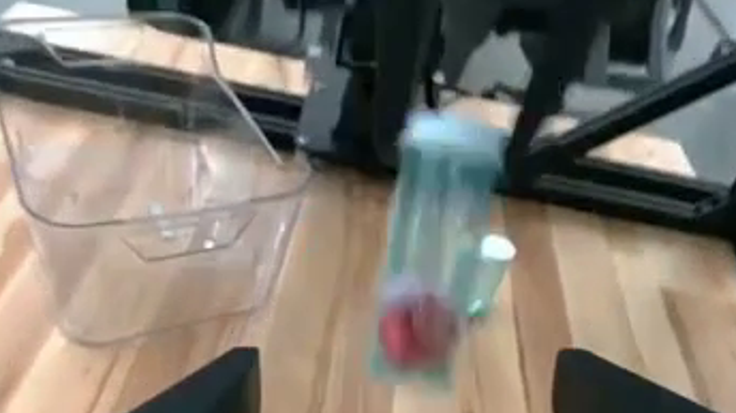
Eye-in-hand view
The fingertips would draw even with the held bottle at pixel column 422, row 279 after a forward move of 0.066 metres.
